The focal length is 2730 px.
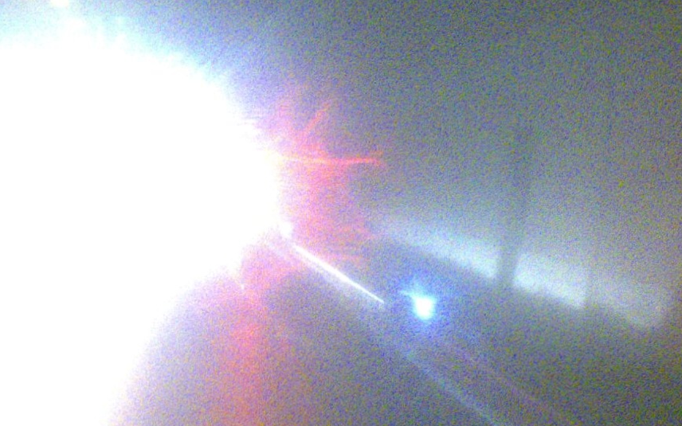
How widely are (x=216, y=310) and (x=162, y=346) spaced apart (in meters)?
0.66

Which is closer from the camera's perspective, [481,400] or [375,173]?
[481,400]

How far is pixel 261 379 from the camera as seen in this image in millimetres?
27590

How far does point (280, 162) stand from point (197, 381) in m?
2.35

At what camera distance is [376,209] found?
1084 inches

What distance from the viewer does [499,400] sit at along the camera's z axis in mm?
16390

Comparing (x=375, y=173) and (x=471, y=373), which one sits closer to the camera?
(x=471, y=373)

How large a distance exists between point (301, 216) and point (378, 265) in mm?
999

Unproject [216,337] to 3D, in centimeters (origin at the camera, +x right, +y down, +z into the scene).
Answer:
(-126, 125, 2755)

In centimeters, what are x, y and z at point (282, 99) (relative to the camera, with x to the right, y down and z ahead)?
(-59, -114, 2772)

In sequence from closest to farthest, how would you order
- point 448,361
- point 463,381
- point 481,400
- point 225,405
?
point 481,400 < point 463,381 < point 448,361 < point 225,405

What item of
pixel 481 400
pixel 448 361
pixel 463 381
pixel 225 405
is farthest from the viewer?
pixel 225 405

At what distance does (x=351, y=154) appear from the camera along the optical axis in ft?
90.7

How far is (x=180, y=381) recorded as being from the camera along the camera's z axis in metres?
27.5

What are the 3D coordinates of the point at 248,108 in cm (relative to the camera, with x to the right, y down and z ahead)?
(-94, -105, 2758)

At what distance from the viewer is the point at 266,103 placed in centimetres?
2759

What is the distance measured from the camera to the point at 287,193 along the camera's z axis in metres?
27.5

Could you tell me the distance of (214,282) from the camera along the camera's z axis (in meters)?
27.5

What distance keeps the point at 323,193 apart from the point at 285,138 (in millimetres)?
669

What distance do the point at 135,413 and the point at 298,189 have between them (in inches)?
109

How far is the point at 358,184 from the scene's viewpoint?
2757 centimetres

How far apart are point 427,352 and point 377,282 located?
7213 mm
